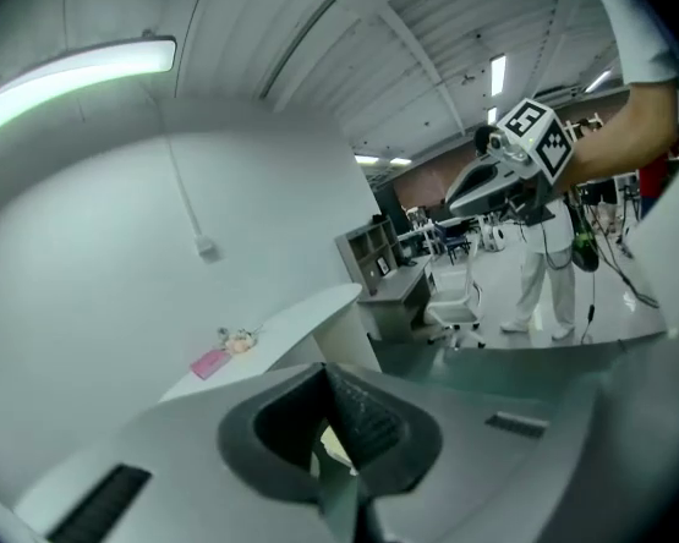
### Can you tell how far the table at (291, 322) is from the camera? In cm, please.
Depth: 89.0 centimeters.

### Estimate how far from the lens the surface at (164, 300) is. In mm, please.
I'd say 709 millimeters.

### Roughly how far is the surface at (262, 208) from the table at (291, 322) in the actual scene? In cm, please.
They're about 81.2 centimeters apart.

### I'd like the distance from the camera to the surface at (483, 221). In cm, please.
I'd say 292.2 centimeters.

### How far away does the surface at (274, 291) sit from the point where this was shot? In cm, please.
I'd estimate 116.1 centimeters.

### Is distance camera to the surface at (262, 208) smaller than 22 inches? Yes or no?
no

